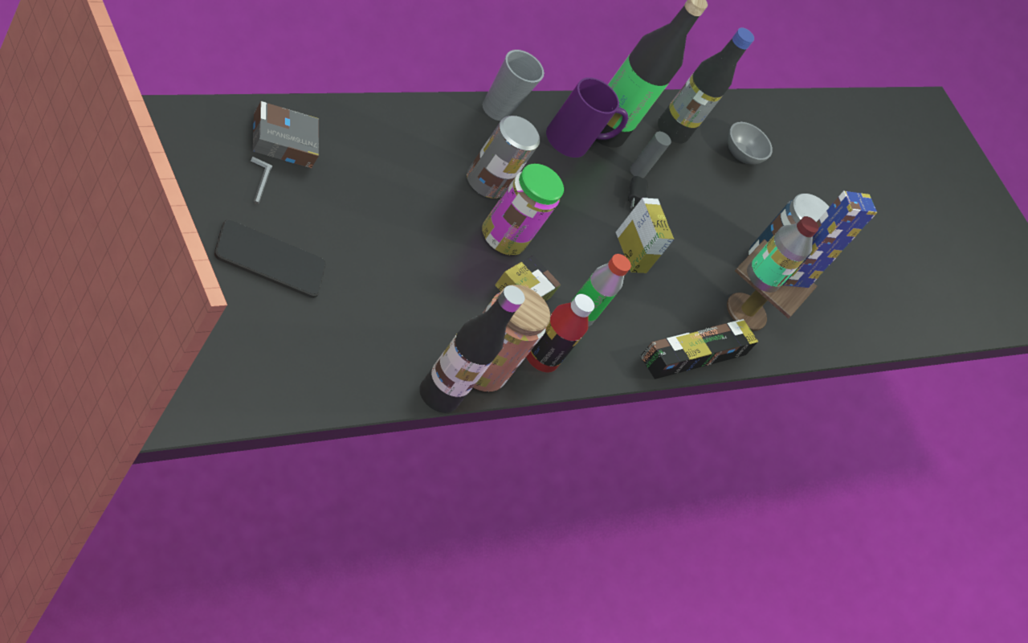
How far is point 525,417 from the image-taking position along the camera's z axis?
3992 millimetres

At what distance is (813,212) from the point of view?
326.6 centimetres

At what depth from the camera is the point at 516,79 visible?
10.472 feet

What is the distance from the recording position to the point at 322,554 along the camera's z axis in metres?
3.58

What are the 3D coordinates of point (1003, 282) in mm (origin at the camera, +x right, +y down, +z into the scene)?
(846, -67, 3624)

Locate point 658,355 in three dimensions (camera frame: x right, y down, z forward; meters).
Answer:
(0.212, 0.050, 3.062)

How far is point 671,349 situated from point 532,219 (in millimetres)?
281

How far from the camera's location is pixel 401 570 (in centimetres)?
363.9

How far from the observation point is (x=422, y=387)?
2.85 meters

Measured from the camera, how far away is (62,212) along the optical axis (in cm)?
264.1

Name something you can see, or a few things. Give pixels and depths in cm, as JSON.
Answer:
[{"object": "cup", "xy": [512, 83], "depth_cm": 320.0}]

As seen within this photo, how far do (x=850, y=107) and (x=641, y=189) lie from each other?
2.017 feet

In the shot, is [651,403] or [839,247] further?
[651,403]

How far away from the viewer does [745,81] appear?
16.321 feet

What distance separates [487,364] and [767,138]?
0.93 m

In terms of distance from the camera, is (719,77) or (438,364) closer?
(438,364)

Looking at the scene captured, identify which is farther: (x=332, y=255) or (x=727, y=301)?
(x=727, y=301)

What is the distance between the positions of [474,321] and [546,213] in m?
0.33
